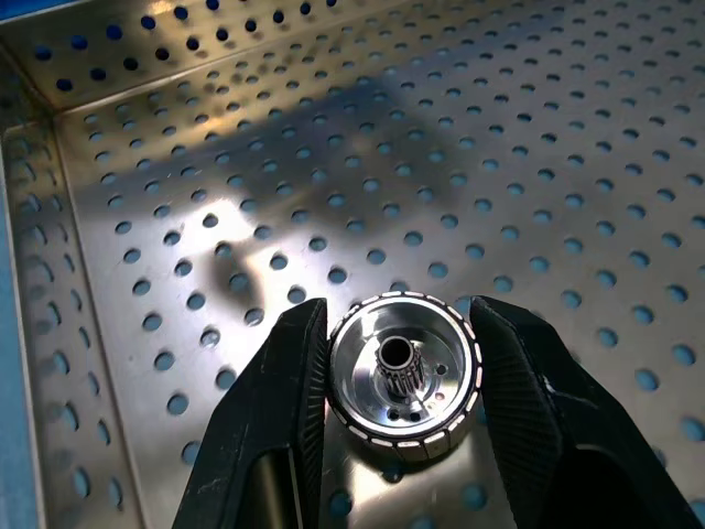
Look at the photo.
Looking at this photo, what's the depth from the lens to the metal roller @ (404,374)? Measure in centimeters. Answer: 9.4 centimeters
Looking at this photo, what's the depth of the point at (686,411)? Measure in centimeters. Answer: 11.6 centimeters
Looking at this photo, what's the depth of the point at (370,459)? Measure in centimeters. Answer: 11.1 centimeters
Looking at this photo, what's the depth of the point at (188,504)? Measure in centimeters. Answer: 5.4 centimeters
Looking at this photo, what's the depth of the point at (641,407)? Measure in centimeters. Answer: 11.8 centimeters
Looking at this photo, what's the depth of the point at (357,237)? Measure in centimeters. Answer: 15.6 centimeters
